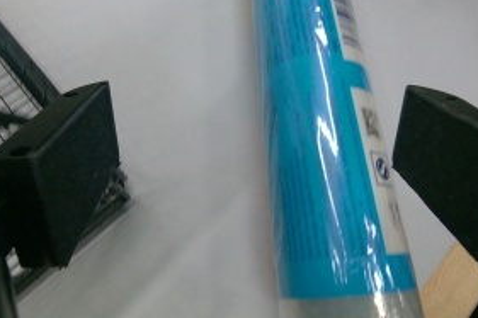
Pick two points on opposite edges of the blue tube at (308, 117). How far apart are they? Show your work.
True size ≈ 5.3 cm
Endpoints: (265, 126), (372, 105)
Size in pixels = √((372 − 265)² + (126 − 105)²) = 109 px
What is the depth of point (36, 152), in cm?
6.9
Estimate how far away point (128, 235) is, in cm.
20.1
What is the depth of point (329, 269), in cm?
15.3
